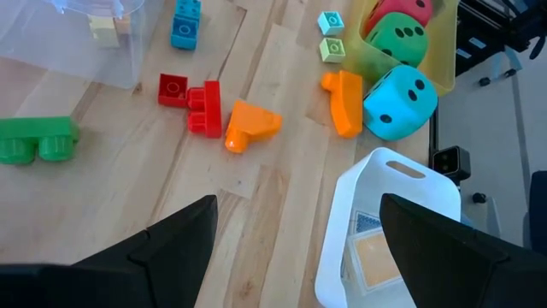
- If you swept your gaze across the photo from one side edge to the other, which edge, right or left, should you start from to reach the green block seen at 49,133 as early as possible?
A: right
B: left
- B
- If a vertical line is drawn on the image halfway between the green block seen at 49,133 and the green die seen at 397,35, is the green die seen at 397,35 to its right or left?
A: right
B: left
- A
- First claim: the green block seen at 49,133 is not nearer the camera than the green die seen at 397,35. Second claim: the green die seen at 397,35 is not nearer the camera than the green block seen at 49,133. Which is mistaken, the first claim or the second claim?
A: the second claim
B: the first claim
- B
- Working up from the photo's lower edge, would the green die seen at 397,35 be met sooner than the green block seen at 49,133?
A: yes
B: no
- B
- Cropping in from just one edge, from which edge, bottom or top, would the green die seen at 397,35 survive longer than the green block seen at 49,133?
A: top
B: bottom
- B
